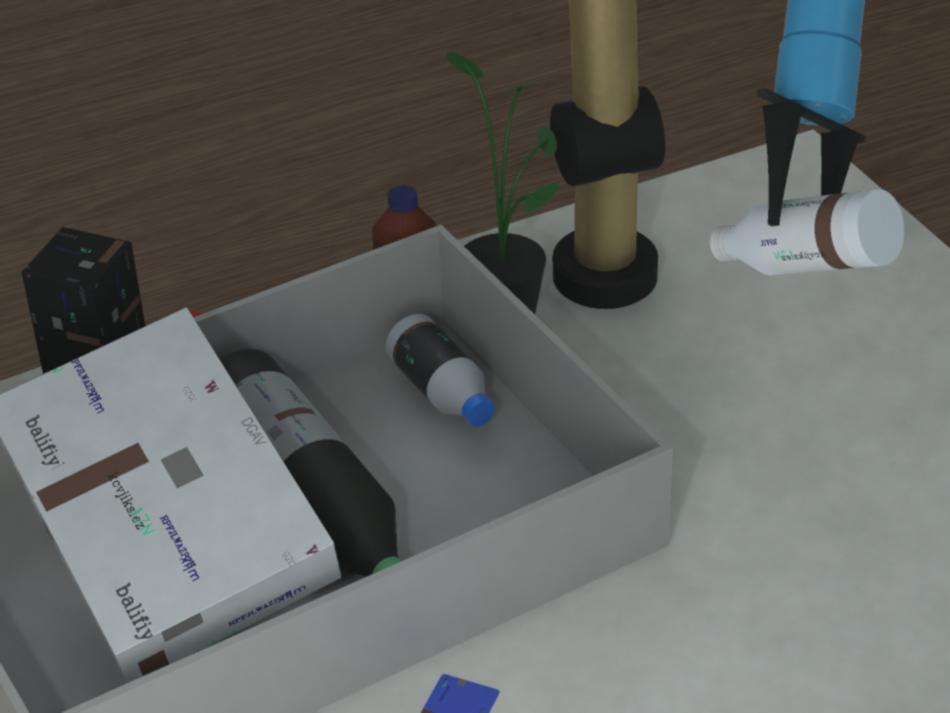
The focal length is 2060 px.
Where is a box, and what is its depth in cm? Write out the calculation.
Position in the image: (163, 495)
Opposite edges: (55, 546), (266, 436)
Size in pixels = sqrt((266 - 55)^2 + (546 - 436)^2) = 238 px
True size ≈ 19.8 cm
Distance from the camera = focal length * true size / size in pixels = 2060 * 19.8 / 238 = 171.4 cm
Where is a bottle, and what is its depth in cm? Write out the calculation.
Position in the image: (816, 234)
Opposite edges: (803, 198), (811, 271)
Size in pixels = sqrt((811 - 803)^2 + (271 - 198)^2) = 73 px
True size ≈ 5.8 cm
Distance from the camera = focal length * true size / size in pixels = 2060 * 5.8 / 73 = 163.7 cm
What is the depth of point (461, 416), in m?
2.018
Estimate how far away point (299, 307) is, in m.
2.016
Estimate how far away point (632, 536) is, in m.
1.839
